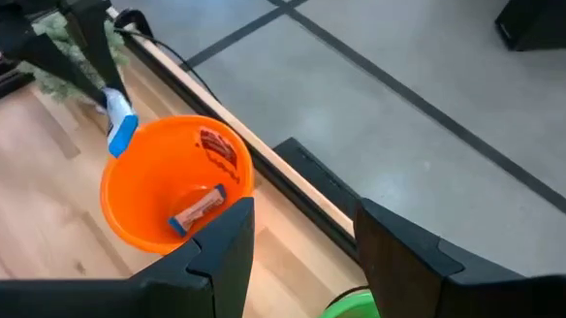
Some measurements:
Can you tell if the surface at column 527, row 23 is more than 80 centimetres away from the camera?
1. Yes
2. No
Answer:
1
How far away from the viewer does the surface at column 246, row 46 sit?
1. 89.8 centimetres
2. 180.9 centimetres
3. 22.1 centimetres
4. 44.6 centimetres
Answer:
2
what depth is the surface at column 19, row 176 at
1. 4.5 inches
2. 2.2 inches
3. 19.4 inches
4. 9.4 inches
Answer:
3
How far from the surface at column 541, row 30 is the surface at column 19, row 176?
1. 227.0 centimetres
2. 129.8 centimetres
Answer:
1
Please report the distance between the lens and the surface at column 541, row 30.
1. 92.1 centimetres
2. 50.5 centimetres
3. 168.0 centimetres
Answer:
3
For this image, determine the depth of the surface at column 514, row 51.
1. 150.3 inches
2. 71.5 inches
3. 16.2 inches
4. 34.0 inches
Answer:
2
